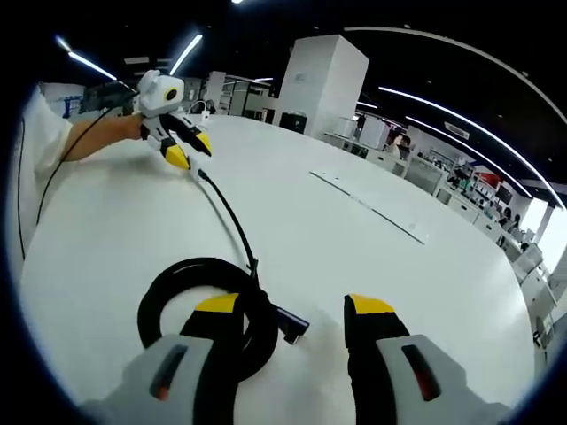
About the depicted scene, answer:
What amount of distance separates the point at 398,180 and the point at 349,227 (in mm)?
652

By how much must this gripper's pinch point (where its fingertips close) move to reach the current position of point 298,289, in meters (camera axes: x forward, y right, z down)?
(0.020, -0.008, 0.006)

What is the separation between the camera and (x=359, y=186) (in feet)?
1.452

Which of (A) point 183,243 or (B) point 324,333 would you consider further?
(A) point 183,243

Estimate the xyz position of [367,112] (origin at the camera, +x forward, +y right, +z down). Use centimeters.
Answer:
(511.5, 240.0, -340.6)

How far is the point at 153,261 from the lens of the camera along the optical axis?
125 mm

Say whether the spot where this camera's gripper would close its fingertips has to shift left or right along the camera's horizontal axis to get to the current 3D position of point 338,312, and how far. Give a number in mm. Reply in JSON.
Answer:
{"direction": "right", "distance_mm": 25}

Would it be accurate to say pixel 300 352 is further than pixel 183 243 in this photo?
No

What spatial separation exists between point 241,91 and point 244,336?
6798mm

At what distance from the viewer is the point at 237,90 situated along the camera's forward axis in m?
5.043

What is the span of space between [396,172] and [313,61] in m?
2.238

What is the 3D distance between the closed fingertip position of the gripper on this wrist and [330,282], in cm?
4.2

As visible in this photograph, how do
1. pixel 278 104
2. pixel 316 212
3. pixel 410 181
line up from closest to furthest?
pixel 316 212
pixel 410 181
pixel 278 104

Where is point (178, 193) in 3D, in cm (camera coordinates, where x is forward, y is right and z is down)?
(22.4, -16.1, -3.1)

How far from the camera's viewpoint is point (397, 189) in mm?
572

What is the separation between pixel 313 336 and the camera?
0.368 feet

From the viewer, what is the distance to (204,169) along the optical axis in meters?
0.311

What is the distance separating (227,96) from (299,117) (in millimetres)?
4270

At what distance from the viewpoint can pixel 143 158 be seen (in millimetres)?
297

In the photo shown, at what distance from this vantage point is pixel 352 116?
9.754ft

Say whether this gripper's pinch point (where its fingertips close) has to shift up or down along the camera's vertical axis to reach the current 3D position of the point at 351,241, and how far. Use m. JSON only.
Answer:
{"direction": "up", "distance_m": 0.023}

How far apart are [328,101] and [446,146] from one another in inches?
175.28

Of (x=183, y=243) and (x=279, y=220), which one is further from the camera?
(x=279, y=220)

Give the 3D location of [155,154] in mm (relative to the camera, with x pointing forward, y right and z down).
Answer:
(333, -325, -144)

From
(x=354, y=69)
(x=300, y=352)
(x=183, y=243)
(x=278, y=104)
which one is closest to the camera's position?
(x=300, y=352)

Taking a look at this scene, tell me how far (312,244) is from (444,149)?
629.5 cm

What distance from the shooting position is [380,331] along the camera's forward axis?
0.067m
